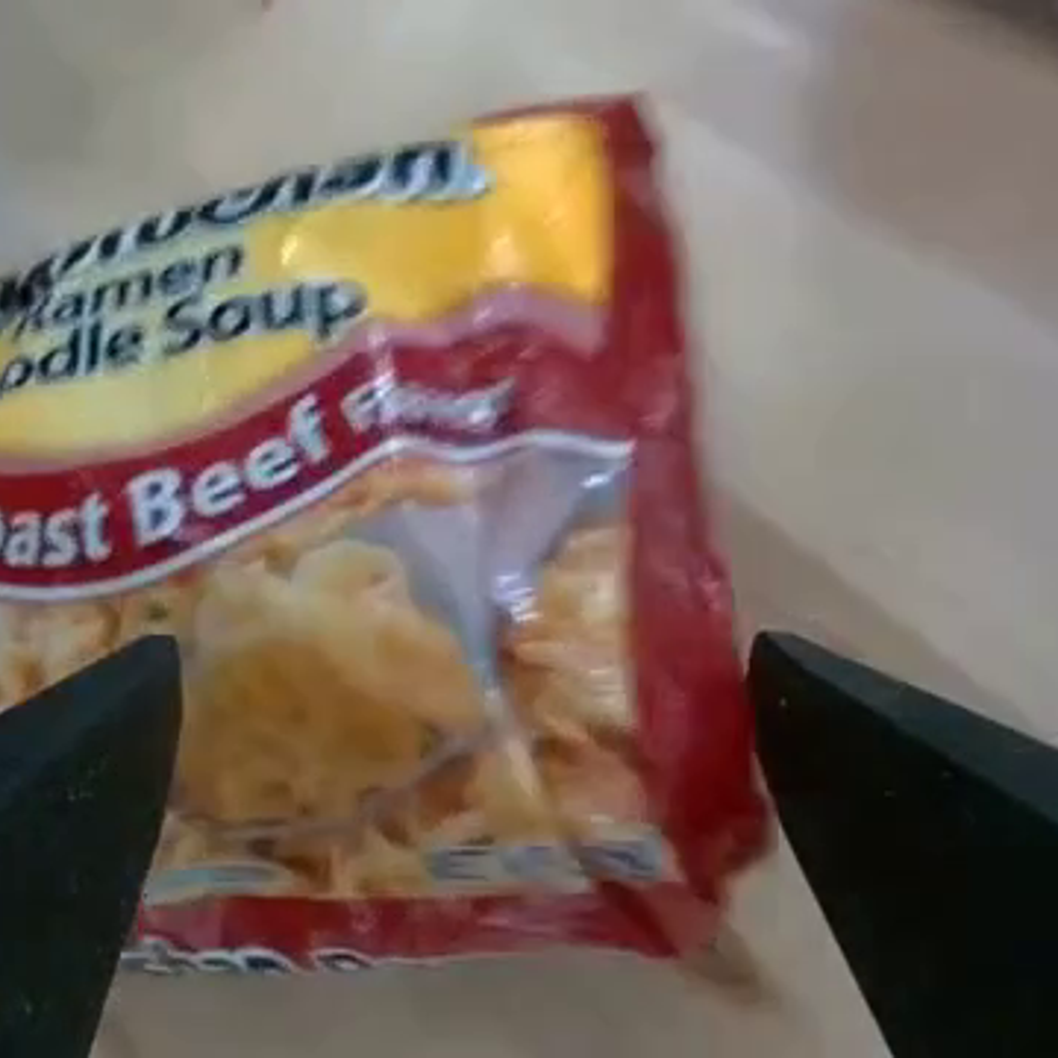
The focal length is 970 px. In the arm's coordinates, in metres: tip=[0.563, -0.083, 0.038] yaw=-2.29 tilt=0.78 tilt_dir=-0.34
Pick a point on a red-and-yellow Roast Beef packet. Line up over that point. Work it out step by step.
Red-and-yellow Roast Beef packet: pixel (315, 559)
Going straight down, the gripper lands at: (487, 691)
Offset right in the image: about -0.016 m
Offset up in the image: about 0.014 m
Image right, in the arm's axes = (cos(yaw), sin(yaw)) = (cos(-2.29), sin(-2.29)) = (-0.659, -0.752)
Image up, in the arm's axes = (-sin(yaw), cos(yaw)) = (0.752, -0.659)
Move = offset right * image right + offset up * image up = -0.016 * (-0.659, -0.752) + 0.014 * (0.752, -0.659) = (0.021, 0.003) m
Target = tip + move = (0.563, -0.083) + (0.021, 0.003) = (0.584, -0.080) m
Distance to move = sqrt(0.021^2 + 0.003^2) = 0.021 m
Already lined up (within 0.02 m)? 0.021 >= 0.02, so no
